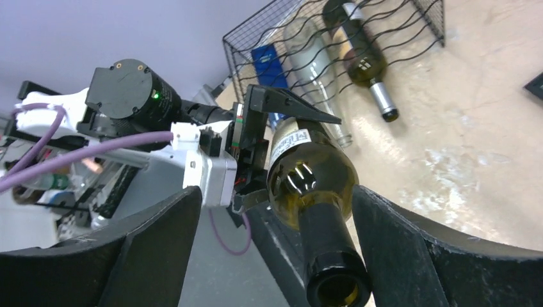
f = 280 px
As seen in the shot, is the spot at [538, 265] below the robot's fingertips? Yes.
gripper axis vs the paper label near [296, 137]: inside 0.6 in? no
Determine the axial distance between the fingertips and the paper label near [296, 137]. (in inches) Around 3.4 in to go.
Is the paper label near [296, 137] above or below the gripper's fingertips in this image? The paper label near [296, 137] appears above the gripper's fingertips in the image.
